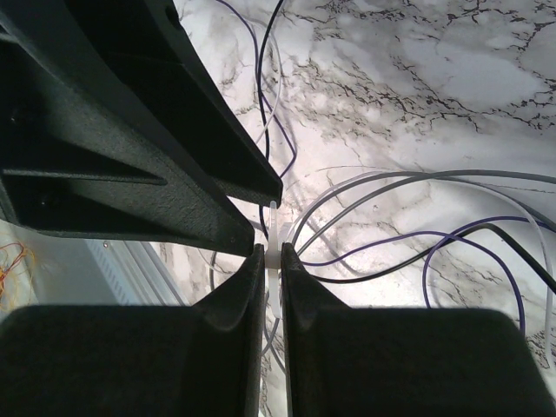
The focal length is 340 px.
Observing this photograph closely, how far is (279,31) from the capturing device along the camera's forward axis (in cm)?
25.7

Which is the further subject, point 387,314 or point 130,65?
point 130,65

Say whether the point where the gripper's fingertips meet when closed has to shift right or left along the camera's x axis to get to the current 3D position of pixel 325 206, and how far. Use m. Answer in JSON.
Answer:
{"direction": "right", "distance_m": 0.038}

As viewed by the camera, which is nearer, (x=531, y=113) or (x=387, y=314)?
(x=387, y=314)

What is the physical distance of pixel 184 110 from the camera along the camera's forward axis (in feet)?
0.416

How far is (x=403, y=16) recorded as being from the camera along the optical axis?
0.654 ft

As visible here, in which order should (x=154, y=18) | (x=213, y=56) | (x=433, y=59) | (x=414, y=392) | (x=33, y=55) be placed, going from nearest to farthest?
(x=414, y=392) < (x=33, y=55) < (x=154, y=18) < (x=433, y=59) < (x=213, y=56)

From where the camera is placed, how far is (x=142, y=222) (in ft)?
0.384

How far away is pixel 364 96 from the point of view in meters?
0.218

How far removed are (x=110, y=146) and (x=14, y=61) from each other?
3.0cm

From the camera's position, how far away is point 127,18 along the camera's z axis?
113 millimetres

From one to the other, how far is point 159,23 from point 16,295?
90.2 centimetres

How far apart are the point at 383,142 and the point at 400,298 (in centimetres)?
9.8

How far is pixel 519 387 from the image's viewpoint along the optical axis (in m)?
0.029

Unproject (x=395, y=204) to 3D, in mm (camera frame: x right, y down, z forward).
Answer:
(71, -4, 210)

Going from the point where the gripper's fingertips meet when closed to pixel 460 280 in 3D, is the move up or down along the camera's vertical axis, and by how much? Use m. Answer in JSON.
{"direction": "down", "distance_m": 0.021}

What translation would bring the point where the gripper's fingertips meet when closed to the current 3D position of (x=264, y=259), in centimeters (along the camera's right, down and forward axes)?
(0.0, 0.0, -2.4)

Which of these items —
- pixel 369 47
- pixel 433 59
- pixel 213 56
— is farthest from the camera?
pixel 213 56

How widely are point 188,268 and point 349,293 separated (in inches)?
7.27

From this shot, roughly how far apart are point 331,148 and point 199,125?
0.127 m

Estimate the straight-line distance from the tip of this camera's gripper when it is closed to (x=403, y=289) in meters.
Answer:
0.107

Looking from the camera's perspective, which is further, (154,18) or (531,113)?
(531,113)

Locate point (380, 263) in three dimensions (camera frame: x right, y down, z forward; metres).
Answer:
(0.064, 0.034, 0.219)

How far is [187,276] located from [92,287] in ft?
0.828

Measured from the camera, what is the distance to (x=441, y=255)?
0.195 meters

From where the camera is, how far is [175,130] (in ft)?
0.431

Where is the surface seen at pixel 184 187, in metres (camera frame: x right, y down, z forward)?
(-0.029, -0.007, 0.105)
